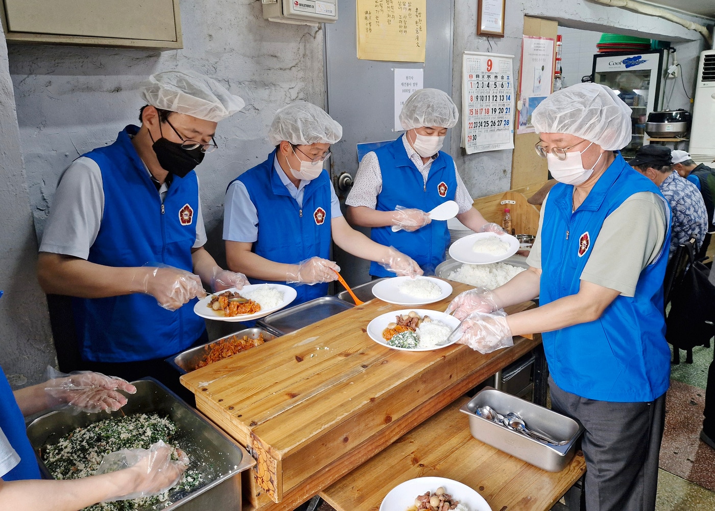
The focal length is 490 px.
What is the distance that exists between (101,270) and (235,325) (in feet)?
3.85

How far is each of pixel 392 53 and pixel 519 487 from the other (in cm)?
283

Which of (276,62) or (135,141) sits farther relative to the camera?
(276,62)

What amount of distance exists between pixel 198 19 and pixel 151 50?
334 mm

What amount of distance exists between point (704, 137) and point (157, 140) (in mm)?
8824

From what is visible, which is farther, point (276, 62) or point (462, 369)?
point (276, 62)

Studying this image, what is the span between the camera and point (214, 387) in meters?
1.52

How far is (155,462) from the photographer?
1.09 metres

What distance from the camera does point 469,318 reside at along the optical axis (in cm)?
181

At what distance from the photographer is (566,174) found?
1737mm

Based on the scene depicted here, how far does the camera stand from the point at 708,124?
7.86 metres

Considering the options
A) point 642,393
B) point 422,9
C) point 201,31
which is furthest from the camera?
point 422,9

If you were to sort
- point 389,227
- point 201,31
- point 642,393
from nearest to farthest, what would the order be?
point 642,393
point 201,31
point 389,227

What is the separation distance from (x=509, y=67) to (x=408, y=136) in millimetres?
2148

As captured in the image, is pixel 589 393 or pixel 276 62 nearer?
pixel 589 393

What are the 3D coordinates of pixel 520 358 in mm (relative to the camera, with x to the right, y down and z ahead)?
(823, 523, 2492)

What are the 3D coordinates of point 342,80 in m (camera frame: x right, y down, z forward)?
(-0.09, -1.12, 3.17)

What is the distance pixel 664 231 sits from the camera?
5.18 ft

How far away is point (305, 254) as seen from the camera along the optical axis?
2.58 metres

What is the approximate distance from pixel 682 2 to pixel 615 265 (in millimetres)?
7272

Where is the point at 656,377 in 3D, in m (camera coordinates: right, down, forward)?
(1.03, 0.42, 1.70)

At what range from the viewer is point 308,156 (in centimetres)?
242

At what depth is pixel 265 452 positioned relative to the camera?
4.17ft
